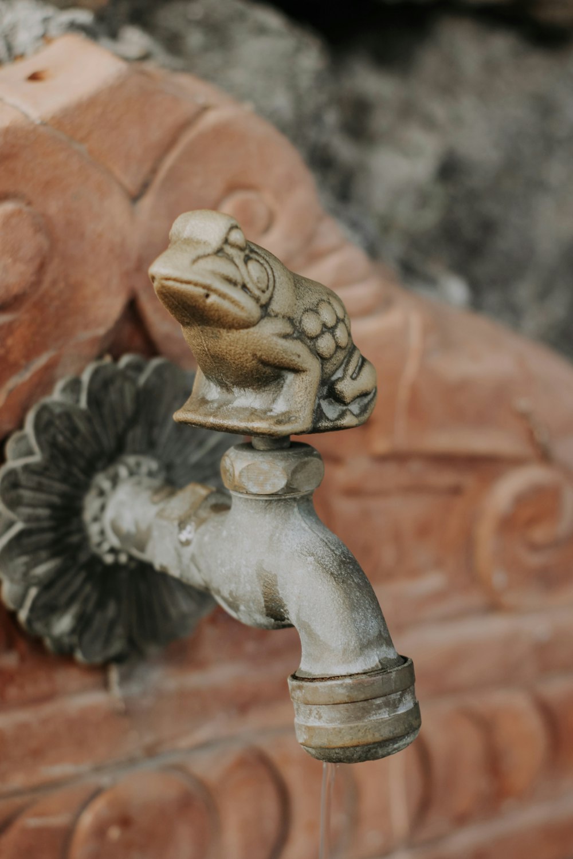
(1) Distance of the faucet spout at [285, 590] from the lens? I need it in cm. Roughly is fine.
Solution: 29 cm
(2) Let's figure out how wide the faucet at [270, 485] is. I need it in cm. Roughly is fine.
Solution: 6 cm
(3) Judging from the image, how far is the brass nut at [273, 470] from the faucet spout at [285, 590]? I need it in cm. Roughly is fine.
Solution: 3 cm
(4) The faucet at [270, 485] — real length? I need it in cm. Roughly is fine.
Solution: 13 cm
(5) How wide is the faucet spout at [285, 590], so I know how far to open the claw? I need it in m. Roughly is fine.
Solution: 0.03 m
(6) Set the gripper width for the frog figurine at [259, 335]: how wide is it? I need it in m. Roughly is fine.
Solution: 0.04 m
